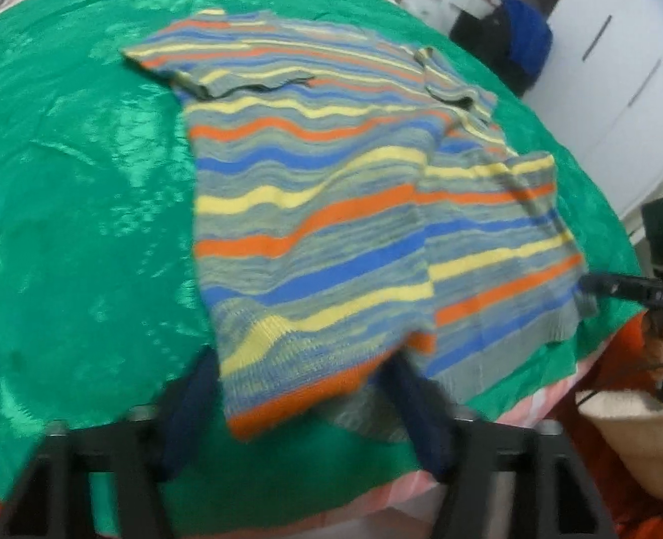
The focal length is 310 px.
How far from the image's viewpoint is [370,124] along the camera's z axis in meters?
0.20

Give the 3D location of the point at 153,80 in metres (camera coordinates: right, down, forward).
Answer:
(-0.129, -0.144, 0.175)

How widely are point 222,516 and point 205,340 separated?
2.83 inches

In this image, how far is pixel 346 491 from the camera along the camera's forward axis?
109 mm

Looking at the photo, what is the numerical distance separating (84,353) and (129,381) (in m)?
0.02

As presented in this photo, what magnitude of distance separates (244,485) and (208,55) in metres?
0.29

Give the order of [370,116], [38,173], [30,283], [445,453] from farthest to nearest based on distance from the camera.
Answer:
[370,116], [38,173], [30,283], [445,453]

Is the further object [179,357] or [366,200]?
[366,200]

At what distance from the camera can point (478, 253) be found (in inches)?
7.02

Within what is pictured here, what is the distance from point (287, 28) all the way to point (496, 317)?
0.36 metres

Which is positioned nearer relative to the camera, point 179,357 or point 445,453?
point 445,453

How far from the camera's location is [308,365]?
0.309 feet

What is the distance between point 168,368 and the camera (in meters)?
0.10

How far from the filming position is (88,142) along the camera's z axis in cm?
13.0

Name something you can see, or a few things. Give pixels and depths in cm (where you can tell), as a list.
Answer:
- sweater (344, 218): 14.8 cm
- green cover (31, 218)

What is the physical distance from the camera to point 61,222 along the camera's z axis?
0.10 meters

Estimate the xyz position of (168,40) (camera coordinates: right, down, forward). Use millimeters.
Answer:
(-146, -218, 203)

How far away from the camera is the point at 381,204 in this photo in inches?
6.13
